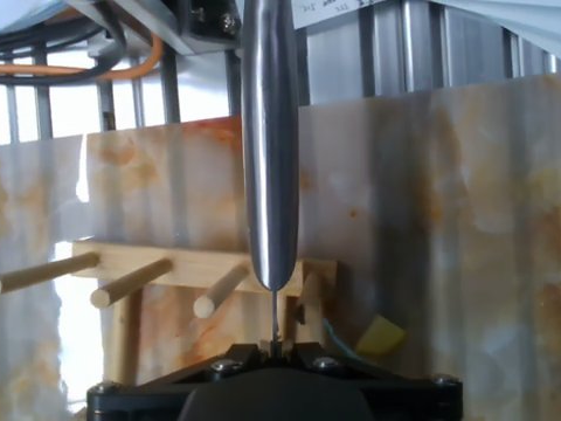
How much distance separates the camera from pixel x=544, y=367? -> That's 30.3 centimeters.
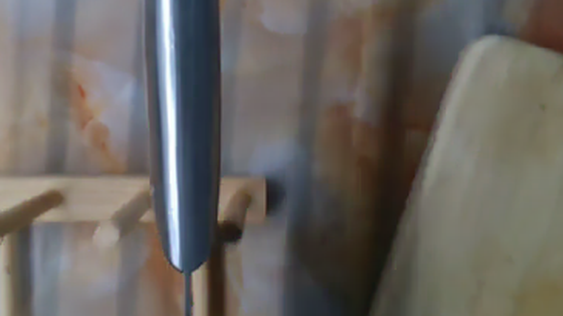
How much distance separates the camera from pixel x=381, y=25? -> That's 33.1 centimeters.
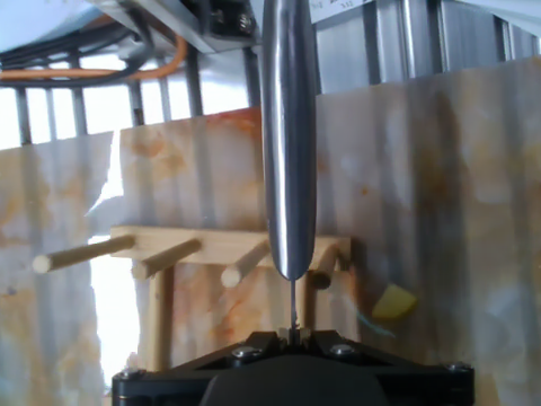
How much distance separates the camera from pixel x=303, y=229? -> That's 15.7 centimeters.
